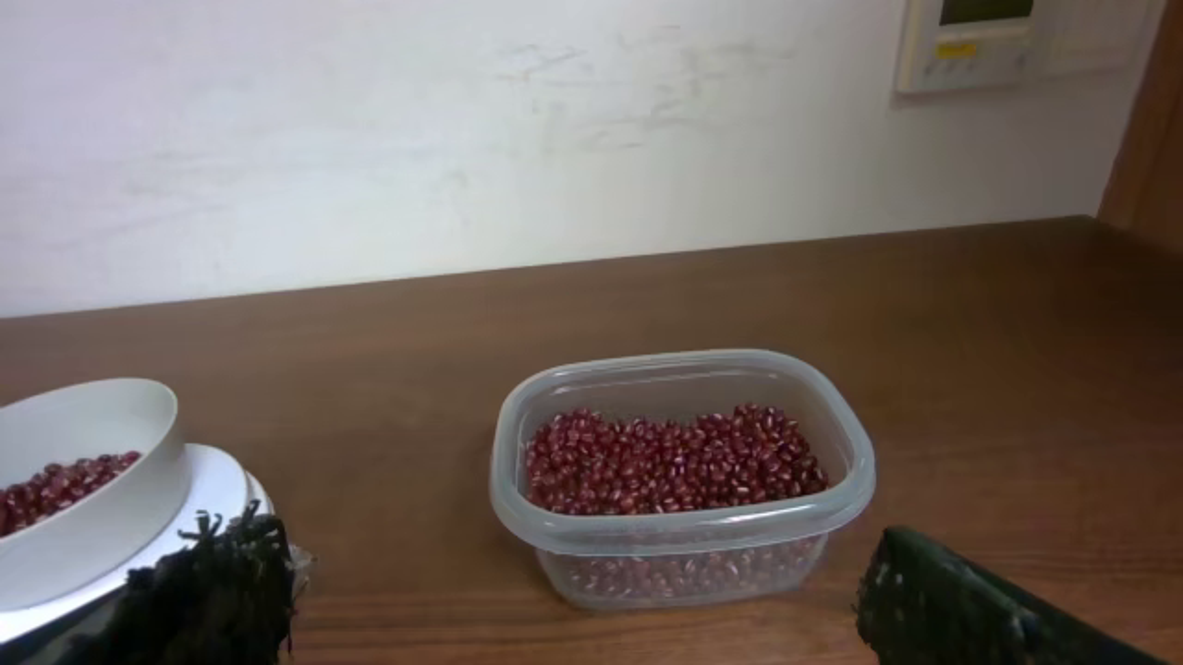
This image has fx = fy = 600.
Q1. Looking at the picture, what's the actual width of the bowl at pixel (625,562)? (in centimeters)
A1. 16

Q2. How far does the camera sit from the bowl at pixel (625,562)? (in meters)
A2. 0.25

